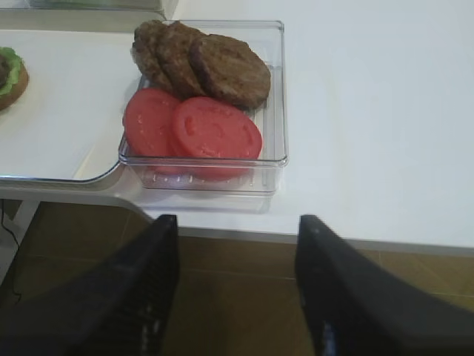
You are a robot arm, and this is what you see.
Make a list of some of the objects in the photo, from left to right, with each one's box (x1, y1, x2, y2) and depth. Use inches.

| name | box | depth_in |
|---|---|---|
| white tray | [0, 10, 140, 182] | 14.4 |
| burger with lettuce | [0, 47, 29, 111] | 14.6 |
| brown meat patty | [0, 55, 10, 88] | 14.7 |
| clear plastic container | [118, 21, 288, 196] | 17.8 |
| red tomato slice | [124, 88, 180, 174] | 12.1 |
| brown meat patty | [132, 20, 173, 93] | 13.1 |
| brown meat patty | [156, 22, 205, 99] | 13.1 |
| red tomato slice | [171, 97, 262, 180] | 12.4 |
| brown meat patty | [189, 35, 271, 108] | 13.9 |

